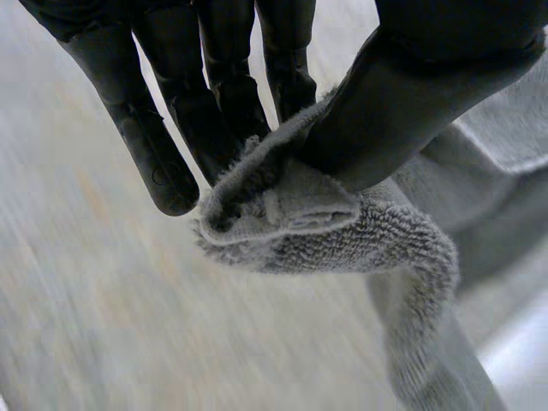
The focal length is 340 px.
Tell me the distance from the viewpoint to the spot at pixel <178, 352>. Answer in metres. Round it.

0.51 metres

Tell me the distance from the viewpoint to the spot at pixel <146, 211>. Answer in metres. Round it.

0.55 metres

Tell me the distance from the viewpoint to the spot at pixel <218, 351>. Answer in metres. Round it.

0.52 metres

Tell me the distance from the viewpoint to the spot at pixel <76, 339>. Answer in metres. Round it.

0.49 metres

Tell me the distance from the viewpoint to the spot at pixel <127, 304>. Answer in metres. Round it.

0.51 metres

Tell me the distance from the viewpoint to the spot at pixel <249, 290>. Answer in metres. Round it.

0.55 metres

